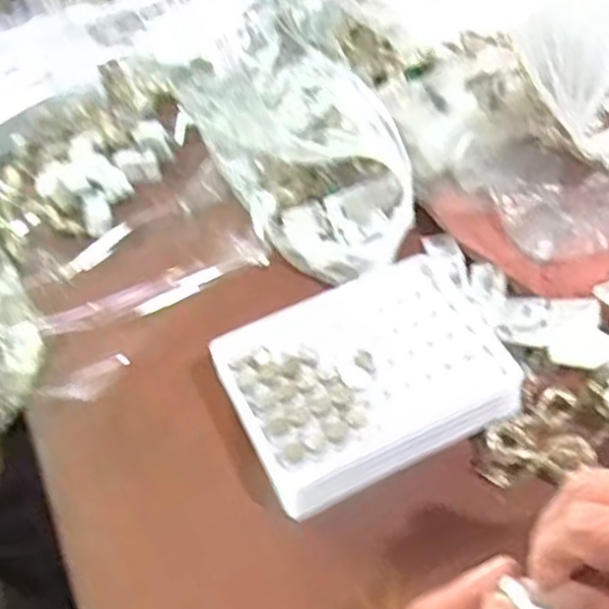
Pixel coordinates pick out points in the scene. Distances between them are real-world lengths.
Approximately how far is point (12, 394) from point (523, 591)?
29.2 cm

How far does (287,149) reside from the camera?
1.570ft

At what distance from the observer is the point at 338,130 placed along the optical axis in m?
0.466

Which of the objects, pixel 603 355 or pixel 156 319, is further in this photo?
pixel 156 319

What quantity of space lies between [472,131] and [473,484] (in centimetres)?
20.2

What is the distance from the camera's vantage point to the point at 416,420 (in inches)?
14.89

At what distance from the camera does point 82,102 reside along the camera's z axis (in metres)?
0.542

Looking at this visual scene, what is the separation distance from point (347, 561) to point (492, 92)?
267 mm

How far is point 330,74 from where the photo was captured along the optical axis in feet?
1.608

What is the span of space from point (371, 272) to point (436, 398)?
0.291 feet

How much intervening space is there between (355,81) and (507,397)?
0.217 m

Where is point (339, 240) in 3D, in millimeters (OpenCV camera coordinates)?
(21, -39, 475)

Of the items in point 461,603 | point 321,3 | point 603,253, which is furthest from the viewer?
point 321,3

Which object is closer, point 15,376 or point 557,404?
point 557,404

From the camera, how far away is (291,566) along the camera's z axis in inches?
14.27

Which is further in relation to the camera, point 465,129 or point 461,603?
point 465,129

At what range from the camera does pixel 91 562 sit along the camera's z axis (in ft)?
1.221

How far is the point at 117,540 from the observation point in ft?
1.242

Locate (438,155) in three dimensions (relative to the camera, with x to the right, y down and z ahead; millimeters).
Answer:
(80, -90, 468)

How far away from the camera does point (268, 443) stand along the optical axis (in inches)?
14.72

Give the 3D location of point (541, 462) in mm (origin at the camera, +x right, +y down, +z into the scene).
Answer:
(113, 75, 371)

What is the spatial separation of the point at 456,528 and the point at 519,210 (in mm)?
190

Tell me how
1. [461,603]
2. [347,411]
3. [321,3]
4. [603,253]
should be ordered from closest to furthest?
[461,603], [347,411], [603,253], [321,3]
